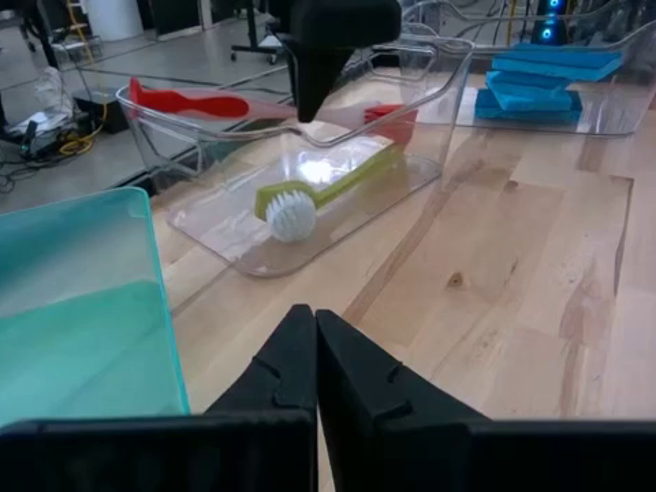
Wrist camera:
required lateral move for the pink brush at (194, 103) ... Left.
